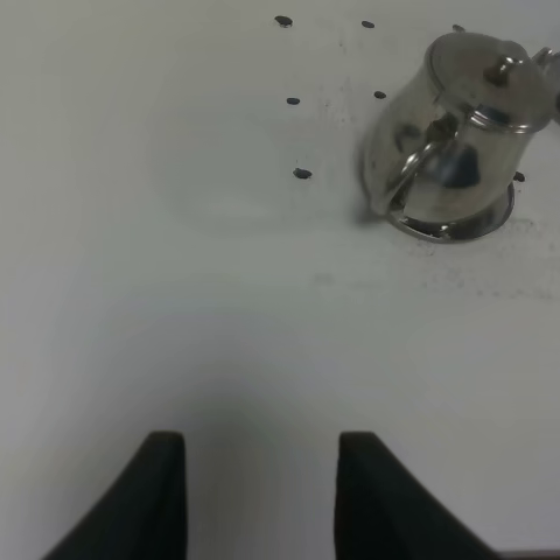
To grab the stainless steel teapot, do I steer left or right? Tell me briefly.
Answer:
Confirmed: right.
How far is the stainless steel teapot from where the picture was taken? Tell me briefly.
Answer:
372 mm, roughly.
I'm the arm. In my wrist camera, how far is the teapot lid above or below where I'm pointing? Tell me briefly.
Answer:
Just 30 mm up.
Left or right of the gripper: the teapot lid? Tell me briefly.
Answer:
Right, judging by the image.
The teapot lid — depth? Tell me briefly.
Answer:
362 mm.
